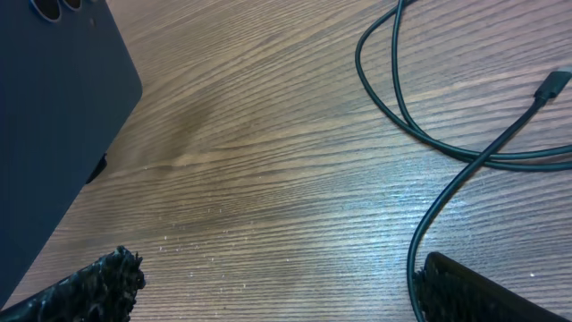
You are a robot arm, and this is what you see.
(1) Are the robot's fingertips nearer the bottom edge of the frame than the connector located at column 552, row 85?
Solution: yes
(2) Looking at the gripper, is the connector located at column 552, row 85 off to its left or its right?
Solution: right
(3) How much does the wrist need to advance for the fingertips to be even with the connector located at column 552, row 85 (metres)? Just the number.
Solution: 0.126
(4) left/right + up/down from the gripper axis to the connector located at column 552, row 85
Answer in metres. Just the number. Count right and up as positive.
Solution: (0.180, 0.036)
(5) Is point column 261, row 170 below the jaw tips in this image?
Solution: no
